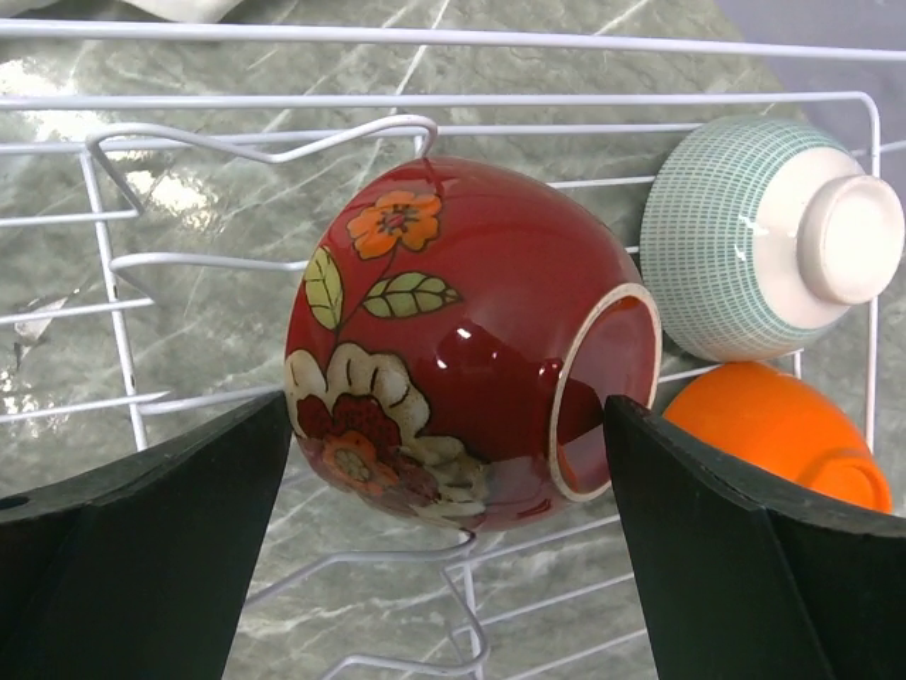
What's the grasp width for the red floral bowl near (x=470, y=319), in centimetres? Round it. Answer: 10 centimetres.
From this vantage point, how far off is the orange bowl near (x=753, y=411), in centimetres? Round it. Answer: 24 centimetres.
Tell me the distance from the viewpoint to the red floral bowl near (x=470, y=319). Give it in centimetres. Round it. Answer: 12 centimetres.
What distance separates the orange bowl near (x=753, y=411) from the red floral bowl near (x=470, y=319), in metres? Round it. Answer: 0.17 metres.
